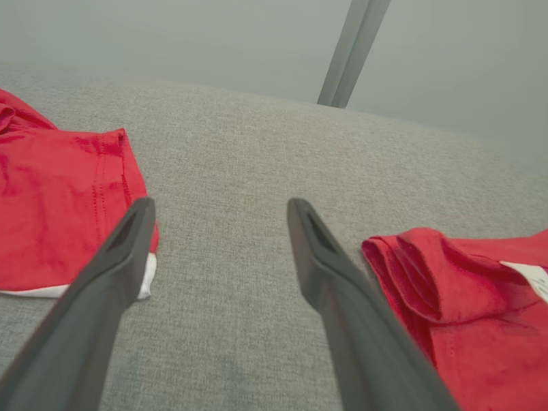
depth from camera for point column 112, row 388 It's roughly 13.4 centimeters from the lens.
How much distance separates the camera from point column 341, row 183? The depth is 27.8 centimeters.
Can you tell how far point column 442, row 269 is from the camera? Approximately 17.9 centimeters.
